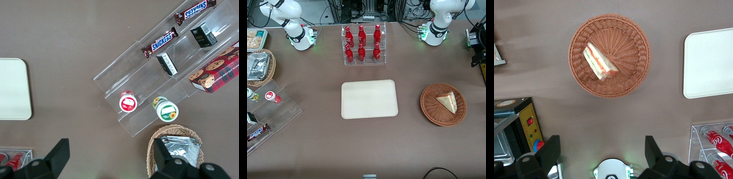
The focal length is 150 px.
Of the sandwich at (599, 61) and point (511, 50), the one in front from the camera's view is the sandwich at (599, 61).
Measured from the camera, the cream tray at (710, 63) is 58 cm away.
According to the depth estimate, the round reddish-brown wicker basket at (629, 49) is 54 cm from the camera.
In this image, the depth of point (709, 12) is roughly 52 cm.
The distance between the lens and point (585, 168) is 74 cm.
